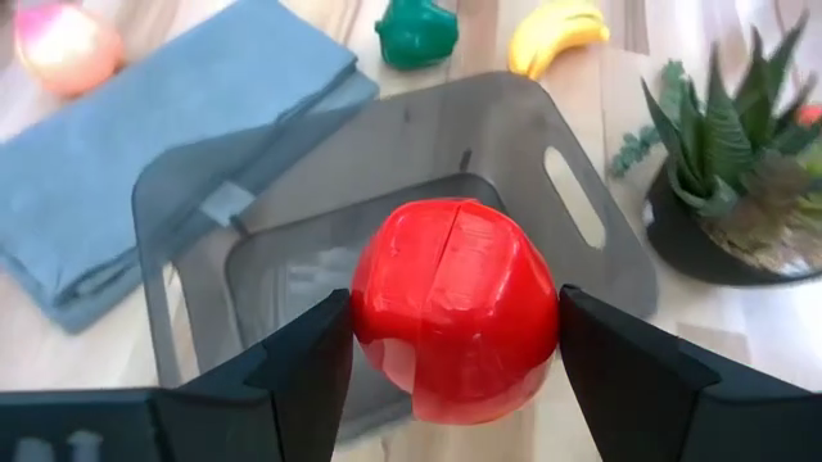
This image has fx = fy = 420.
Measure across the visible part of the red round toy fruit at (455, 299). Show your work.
Real size ≈ 5.0 cm
Endpoints: (455, 199), (455, 422)
Size in the image = 422 - 199 = 223 px
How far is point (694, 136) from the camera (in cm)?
20.4
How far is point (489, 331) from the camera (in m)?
0.083
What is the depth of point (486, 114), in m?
0.232
